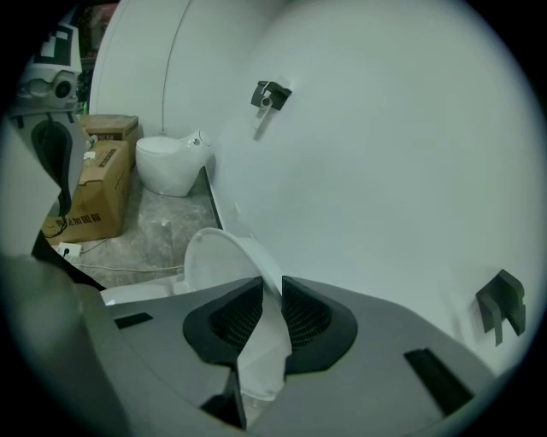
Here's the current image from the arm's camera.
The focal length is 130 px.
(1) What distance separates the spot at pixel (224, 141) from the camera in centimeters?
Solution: 102.2 centimetres.
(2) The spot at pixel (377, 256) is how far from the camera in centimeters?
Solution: 27.6 centimetres.
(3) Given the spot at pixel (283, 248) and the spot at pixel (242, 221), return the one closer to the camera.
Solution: The spot at pixel (283, 248).
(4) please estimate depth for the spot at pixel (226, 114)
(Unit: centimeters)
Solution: 100.3 centimetres.
